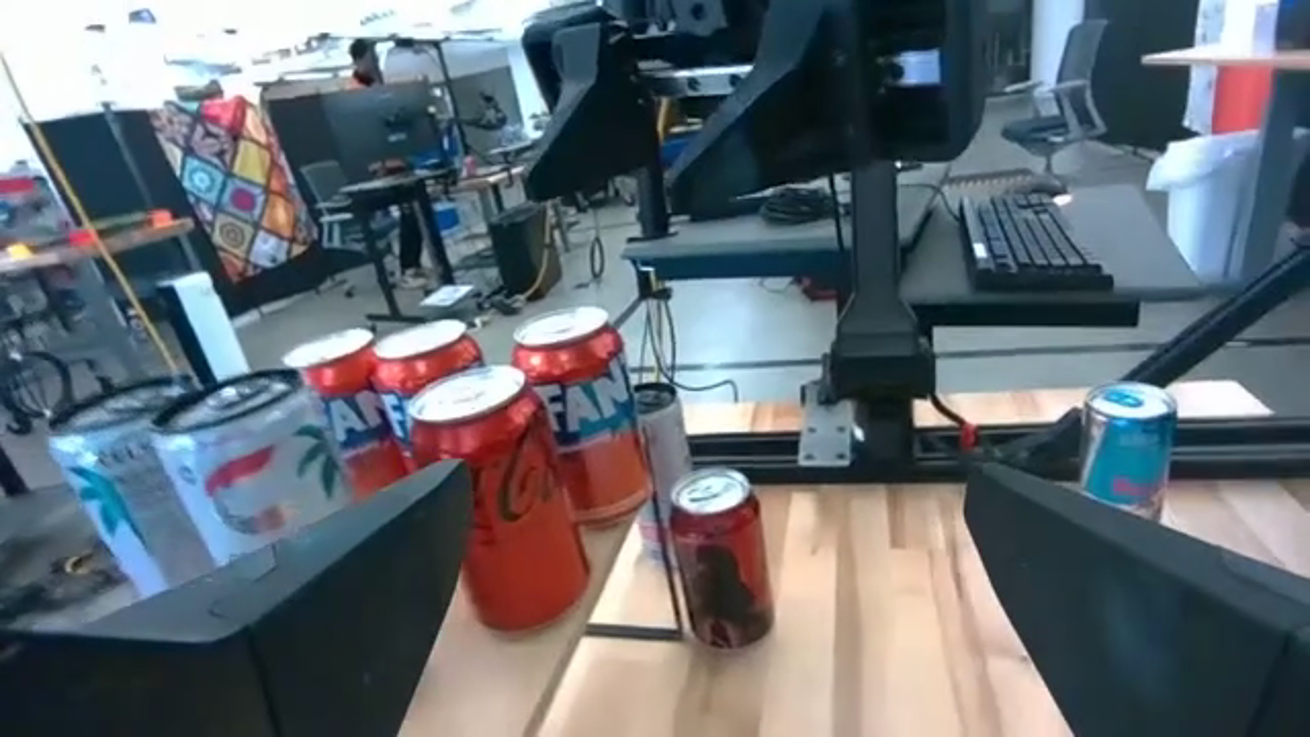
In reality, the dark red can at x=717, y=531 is 5.9cm wide.
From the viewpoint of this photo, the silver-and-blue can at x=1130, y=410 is 44.1cm away.
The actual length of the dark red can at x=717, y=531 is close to 13.0cm.
